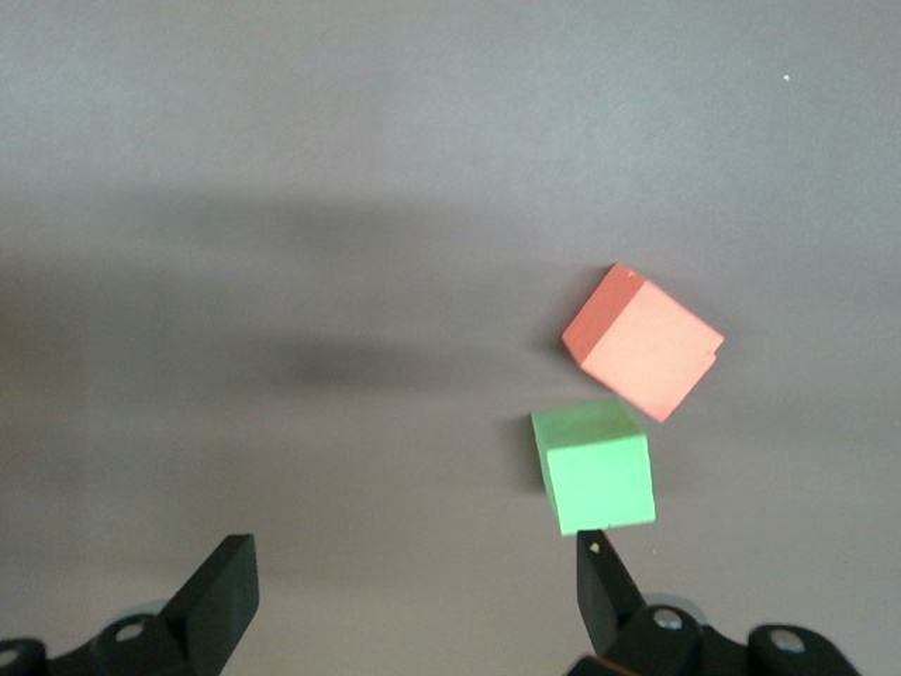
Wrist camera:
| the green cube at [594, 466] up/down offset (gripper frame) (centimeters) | 3.3 down |
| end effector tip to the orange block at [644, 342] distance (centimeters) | 18.5 |
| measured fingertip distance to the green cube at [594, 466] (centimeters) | 18.3 |
